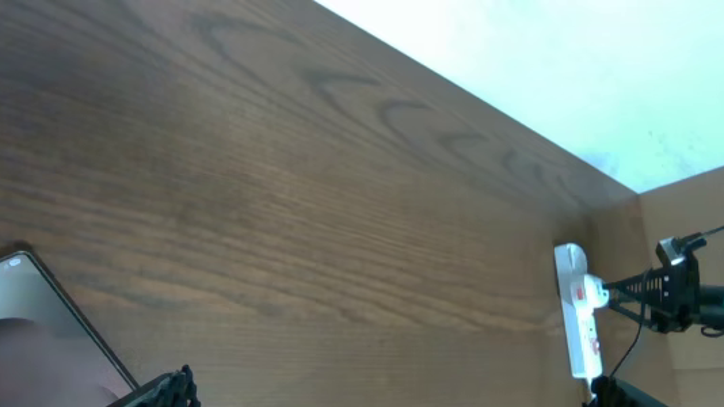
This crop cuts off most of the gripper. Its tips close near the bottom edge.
In this wrist-cam shot, is the phone seen at (48, 375) right of the fingers?
a: Yes b: No
Answer: b
